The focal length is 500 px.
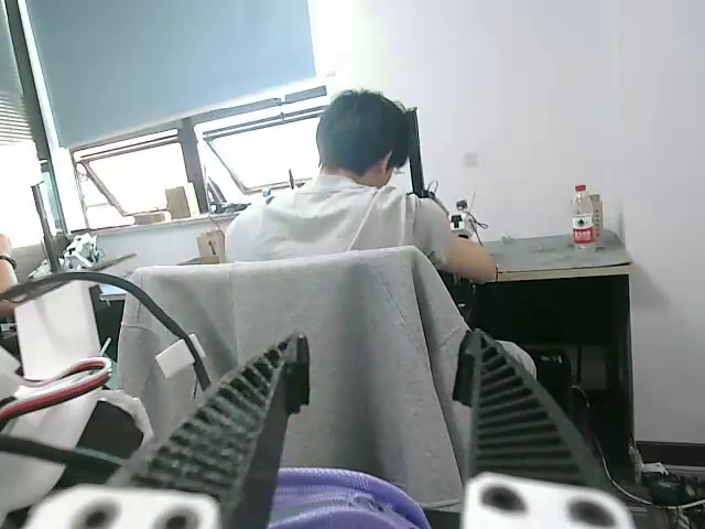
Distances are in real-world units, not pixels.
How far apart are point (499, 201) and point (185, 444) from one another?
1771 millimetres

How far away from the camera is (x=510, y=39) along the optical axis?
1635 mm

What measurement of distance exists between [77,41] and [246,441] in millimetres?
2808

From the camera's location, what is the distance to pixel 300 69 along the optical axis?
1964 mm

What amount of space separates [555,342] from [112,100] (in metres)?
2.168

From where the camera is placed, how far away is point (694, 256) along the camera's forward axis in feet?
4.648

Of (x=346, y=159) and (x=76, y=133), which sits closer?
(x=346, y=159)

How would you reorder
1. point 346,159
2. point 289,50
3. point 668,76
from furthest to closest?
point 289,50 > point 668,76 > point 346,159

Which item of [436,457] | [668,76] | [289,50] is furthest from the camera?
[289,50]

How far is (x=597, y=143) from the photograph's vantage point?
158.4 cm

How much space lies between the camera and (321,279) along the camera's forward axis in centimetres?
63.3

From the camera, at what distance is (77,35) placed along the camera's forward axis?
7.748 ft

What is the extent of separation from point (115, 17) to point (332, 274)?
2227 millimetres

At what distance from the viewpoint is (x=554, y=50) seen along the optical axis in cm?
158.7

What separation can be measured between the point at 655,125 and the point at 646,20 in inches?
11.33

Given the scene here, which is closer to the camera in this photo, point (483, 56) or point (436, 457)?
point (436, 457)

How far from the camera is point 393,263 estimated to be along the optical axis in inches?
24.76

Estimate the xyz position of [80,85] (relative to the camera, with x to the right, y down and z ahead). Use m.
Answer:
(-1.270, -0.843, 2.407)

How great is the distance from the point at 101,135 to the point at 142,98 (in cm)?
31.8

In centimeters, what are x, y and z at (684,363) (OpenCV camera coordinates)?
(100.4, 30.2, 148.2)

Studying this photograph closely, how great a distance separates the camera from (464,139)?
176.1 cm

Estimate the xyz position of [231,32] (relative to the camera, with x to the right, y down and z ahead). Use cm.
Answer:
(-46.3, -93.1, 204.2)

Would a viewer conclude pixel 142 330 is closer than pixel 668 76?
Yes
